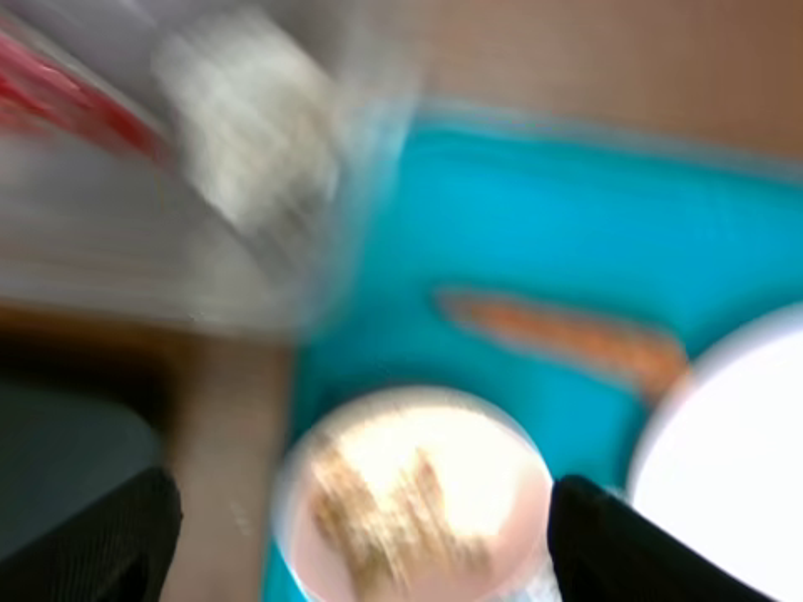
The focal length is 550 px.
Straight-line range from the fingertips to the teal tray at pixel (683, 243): two hundred twenty-eight millimetres.
